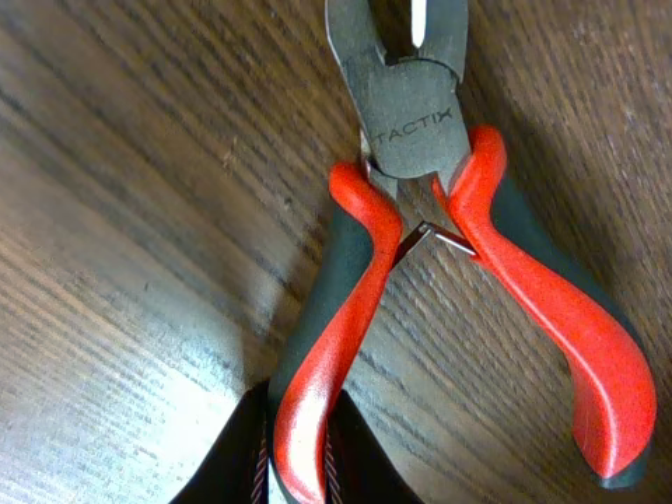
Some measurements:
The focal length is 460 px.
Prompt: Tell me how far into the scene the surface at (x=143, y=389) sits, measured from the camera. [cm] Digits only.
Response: 9

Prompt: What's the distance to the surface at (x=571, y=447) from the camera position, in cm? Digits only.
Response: 13

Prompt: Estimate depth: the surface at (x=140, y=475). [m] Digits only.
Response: 0.10

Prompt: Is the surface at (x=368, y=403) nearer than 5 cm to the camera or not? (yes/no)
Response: No

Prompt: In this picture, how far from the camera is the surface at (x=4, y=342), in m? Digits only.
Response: 0.08

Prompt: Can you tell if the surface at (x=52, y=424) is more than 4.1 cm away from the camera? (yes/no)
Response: Yes

